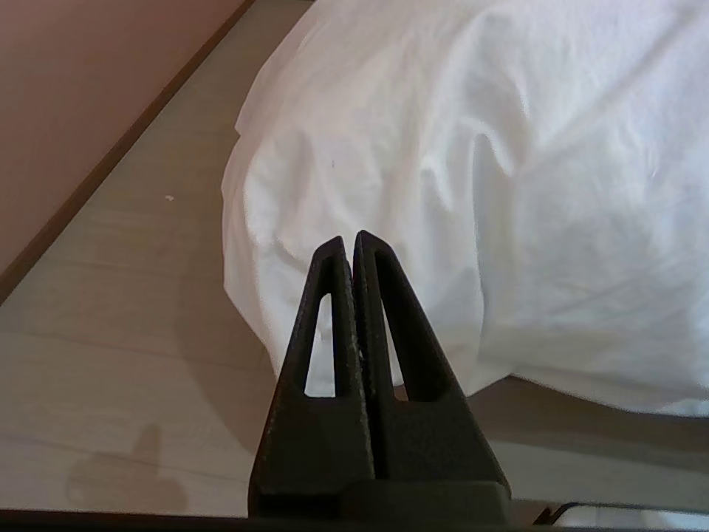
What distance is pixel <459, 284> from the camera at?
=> 381 mm or so.
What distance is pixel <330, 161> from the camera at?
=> 360 mm or so.
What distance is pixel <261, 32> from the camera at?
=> 1871 mm or so.
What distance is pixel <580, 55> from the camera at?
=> 365 mm or so.
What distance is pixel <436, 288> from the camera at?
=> 377 mm or so.
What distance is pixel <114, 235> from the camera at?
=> 1047 mm or so.
